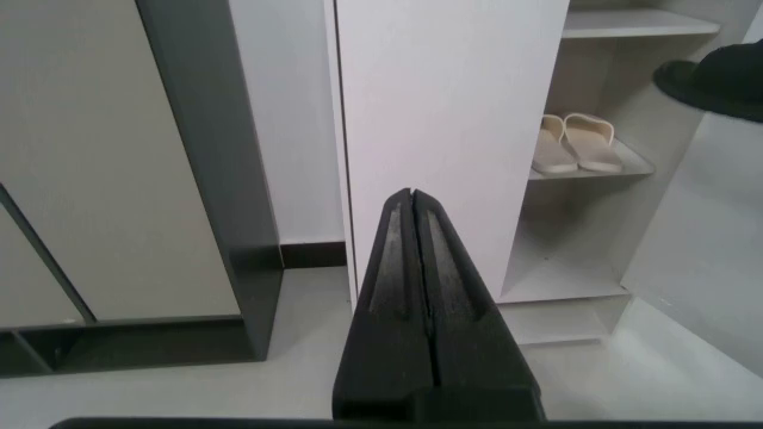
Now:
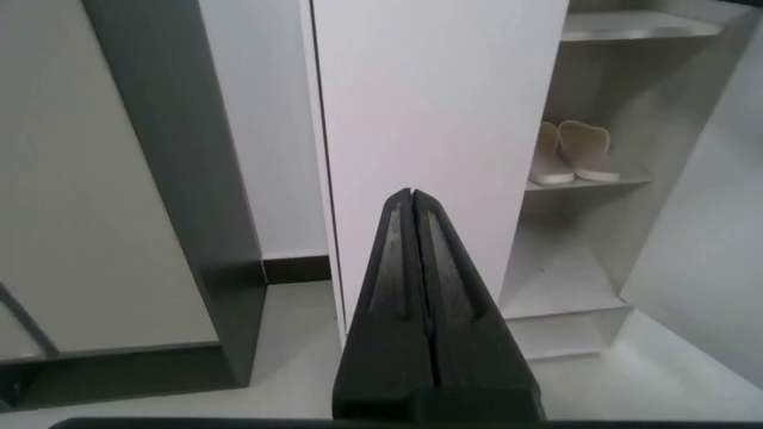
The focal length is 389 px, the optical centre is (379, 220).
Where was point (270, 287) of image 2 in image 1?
[286, 271]
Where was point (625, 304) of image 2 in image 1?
[626, 292]
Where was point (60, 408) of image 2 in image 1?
[95, 373]
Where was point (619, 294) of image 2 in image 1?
[620, 282]
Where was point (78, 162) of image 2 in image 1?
[121, 146]
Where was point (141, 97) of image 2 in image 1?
[178, 87]
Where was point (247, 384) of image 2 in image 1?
[265, 358]
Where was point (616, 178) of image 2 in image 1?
[619, 169]
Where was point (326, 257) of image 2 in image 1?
[342, 244]
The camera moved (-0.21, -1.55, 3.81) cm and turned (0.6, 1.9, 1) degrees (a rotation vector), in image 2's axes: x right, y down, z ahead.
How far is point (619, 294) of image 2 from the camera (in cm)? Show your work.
Same point in image 1: (620, 282)
Lens distortion: small
Corrected for the turn = (620, 282) rotated by (-0.6, -1.9, -1) degrees = (604, 281)
Disparity in x = 604 − 619 = -15 px
Pixels from centre = 604 − 379 = 225 px
Depth = (focal length × move right − pixels from centre × move ahead) / disparity = (389 × (-0.21) − 225 × 3.81) / (-15) = (-81.69 − 857.25) / (-15) = -938.94 / (-15) = 62.6 cm
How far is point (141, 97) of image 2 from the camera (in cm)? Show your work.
Same point in image 1: (178, 87)
Lens distortion: small
Corrected for the turn = (178, 87) rotated by (-0.6, -1.9, -1) degrees = (160, 93)
Disparity in x = 160 − 141 = 19 px
Pixels from centre = 160 − 379 = -219 px
Depth = (focal length × move right − pixels from centre × move ahead) / disparity = (389 × (-0.21) − (-219) × 3.81) / 19 = (-81.69 − (-834.39)) / 19 = 752.7 / 19 = 39.6 cm
